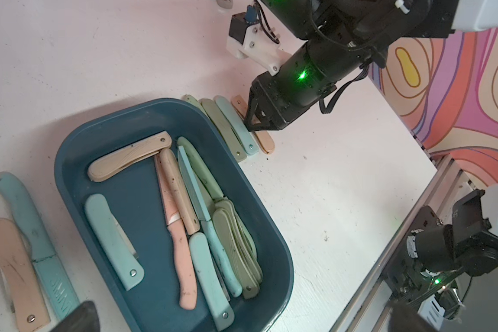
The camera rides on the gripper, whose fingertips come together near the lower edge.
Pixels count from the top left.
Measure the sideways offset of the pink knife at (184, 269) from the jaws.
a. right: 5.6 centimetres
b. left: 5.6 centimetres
b
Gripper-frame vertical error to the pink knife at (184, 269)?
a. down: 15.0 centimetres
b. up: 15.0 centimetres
a
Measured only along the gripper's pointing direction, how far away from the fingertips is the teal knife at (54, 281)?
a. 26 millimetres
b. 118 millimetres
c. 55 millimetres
b
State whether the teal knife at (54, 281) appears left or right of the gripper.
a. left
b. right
a
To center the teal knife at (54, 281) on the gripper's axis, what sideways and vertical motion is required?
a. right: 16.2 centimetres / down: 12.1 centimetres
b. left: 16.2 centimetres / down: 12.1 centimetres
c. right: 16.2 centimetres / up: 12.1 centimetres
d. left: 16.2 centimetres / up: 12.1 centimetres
b
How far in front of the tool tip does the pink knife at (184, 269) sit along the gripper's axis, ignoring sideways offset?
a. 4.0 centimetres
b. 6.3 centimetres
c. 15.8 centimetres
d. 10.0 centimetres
c
